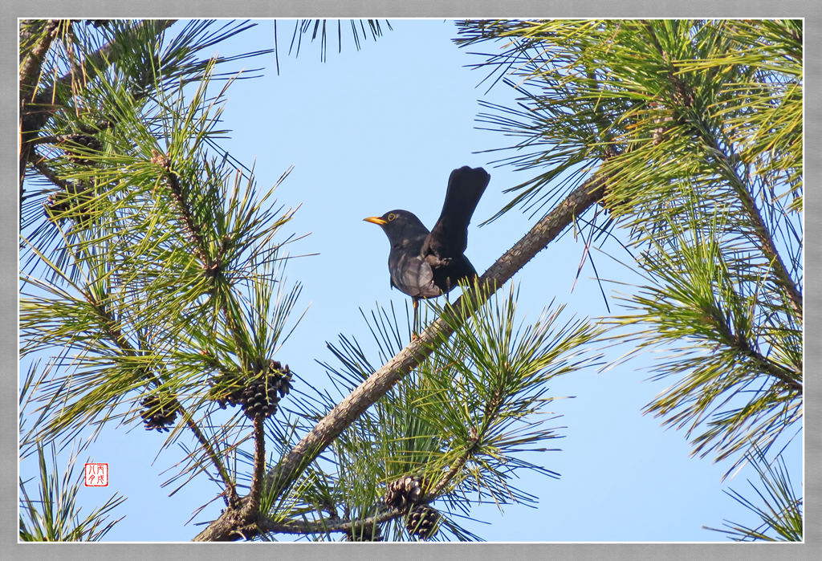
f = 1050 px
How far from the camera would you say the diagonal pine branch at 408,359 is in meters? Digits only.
0.891
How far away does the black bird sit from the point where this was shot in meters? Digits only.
1.097
